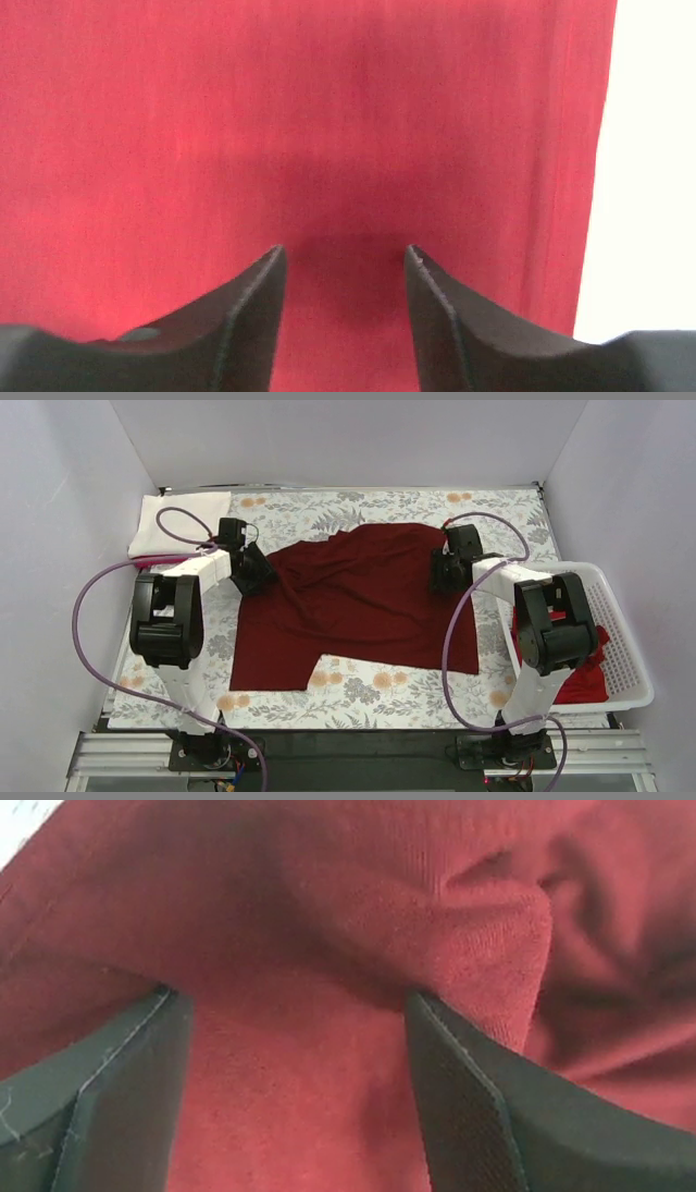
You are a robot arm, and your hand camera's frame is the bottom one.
Which side of the fingers is the maroon cloth at pixel (419, 838) on, and how far over?
2.5 centimetres right
What's the along-axis gap between the gripper tips and the maroon cloth at pixel (419, 838)?
1.5 centimetres
